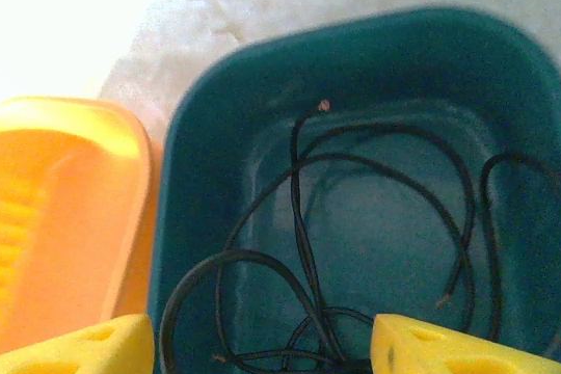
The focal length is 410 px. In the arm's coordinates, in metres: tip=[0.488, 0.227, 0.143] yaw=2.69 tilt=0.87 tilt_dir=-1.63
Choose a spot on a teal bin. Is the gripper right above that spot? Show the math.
Teal bin: pixel (365, 31)
Going straight down, the gripper lands at: (365, 327)
Offset right in the image ≈ 0.022 m
Offset up in the image ≈ 0.121 m
Image right, in the arm's axes = (cos(yaw), sin(yaw)) = (cos(2.69), sin(2.69)) = (-0.900, 0.436)
Image up, in the arm's axes = (-sin(yaw), cos(yaw)) = (-0.436, -0.900)
Move = offset right × image right + offset up × image up = 0.022 × (-0.900, 0.436) + 0.121 × (-0.436, -0.900) = (-0.073, -0.099) m
Target = tip + move = (0.488, 0.227) + (-0.073, -0.099) = (0.415, 0.128) m
Length of the move = √((-0.073)² + (-0.099)²) = 0.123 m
Lined up (within 0.02 m)? 0.123 ≥ 0.02, so no
